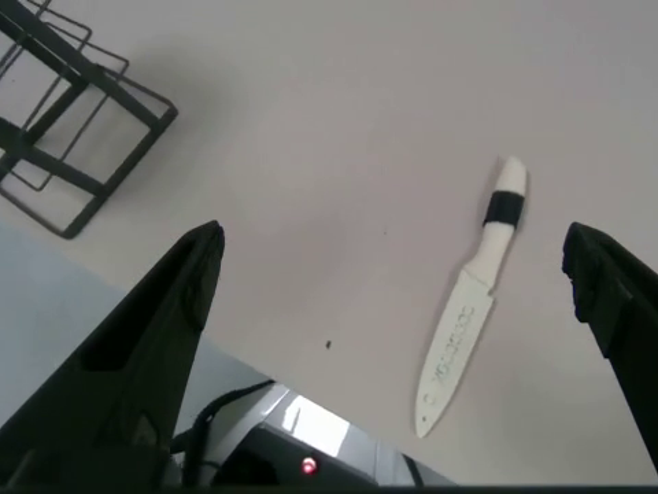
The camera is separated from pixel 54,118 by 43.1 cm.
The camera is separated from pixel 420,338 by 29.4 cm.
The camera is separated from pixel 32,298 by 129.8 cm.
